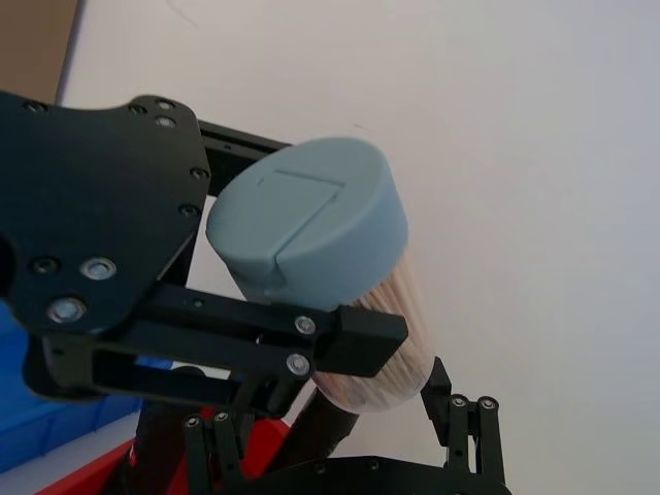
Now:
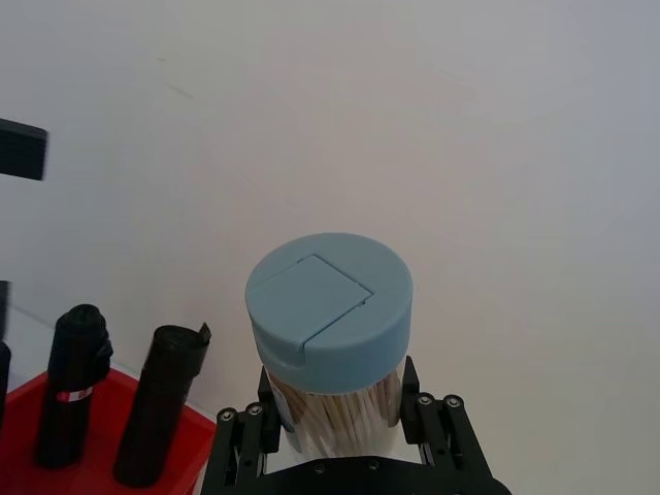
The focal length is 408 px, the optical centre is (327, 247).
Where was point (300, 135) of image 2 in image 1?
[486, 215]
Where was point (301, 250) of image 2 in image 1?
moved
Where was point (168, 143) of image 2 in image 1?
hidden
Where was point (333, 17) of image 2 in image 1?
[548, 104]
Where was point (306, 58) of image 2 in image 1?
[509, 140]
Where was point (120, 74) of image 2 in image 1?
[317, 133]
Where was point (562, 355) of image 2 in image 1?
out of view
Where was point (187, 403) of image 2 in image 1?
hidden
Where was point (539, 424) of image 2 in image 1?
out of view
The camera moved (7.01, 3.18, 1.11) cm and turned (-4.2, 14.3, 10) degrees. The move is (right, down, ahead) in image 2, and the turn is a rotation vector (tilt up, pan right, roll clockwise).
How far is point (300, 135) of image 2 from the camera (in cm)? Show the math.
Match in image 1: (486, 215)
Lens distortion: small
With the camera's turn undone = (486, 215) rotated by (4.2, -14.3, -10) degrees = (369, 170)
Parallax in x = 369 − 300 = 69 px
Pixels from centre = 369 − 327 = 42 px
Depth = (focal length × move right − pixels from centre × move ahead) / parallax = (408 × 7.01 − 42 × 1.11) / 69 = (2860.08 − 46.62) / 69 = 2813.46 / 69 = 40.8 cm
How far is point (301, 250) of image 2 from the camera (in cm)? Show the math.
Match in image 1: it moved, so can't triangulate
Estimated depth ≈ 11.6 cm
